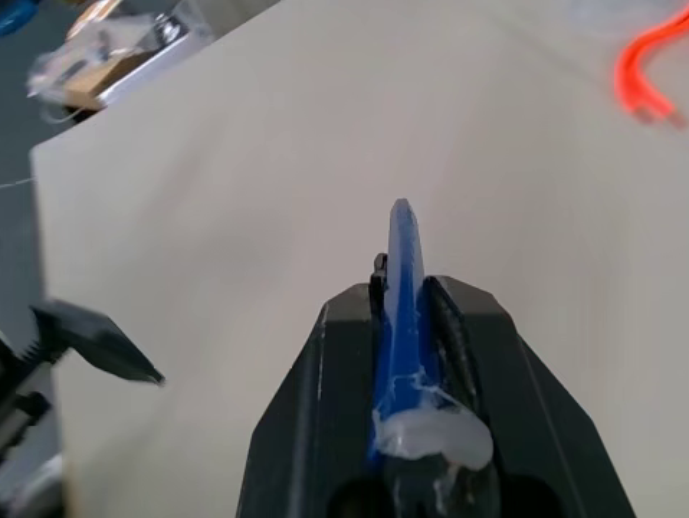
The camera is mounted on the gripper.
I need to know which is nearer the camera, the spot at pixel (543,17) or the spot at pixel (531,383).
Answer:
spot at pixel (531,383)
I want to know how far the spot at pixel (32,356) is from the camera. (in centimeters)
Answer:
25.3
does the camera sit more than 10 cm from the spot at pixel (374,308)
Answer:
no
